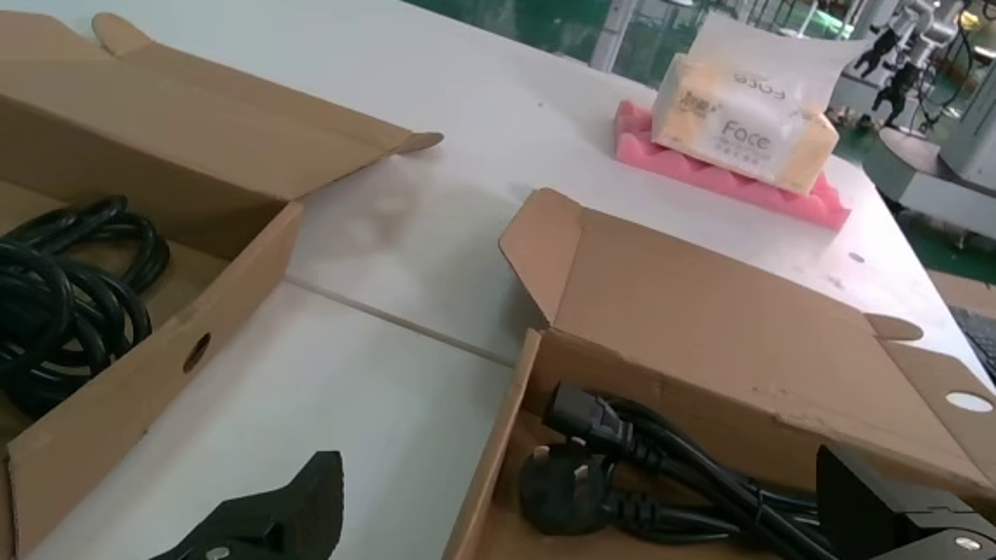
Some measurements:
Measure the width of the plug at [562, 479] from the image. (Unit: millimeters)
37 mm

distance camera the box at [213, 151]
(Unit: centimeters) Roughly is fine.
39 cm

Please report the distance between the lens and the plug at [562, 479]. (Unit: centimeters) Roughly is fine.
27 cm

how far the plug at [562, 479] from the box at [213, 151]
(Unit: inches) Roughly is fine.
11 in

